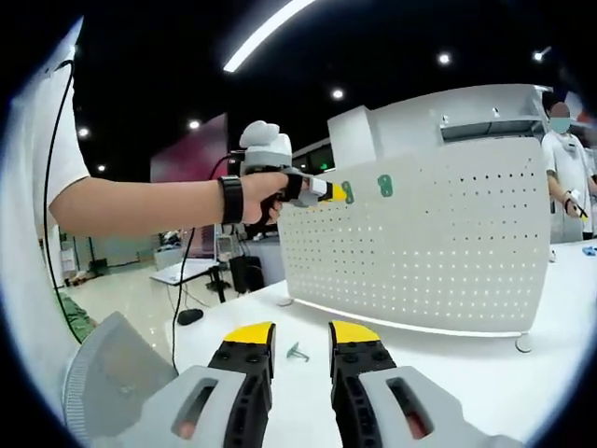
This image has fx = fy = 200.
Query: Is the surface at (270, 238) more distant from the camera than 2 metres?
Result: yes
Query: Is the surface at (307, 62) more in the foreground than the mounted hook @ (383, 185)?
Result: no
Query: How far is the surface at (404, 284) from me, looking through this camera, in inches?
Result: 14.1
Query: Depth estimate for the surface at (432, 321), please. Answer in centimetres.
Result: 31.4
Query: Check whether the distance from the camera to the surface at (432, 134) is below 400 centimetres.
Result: yes
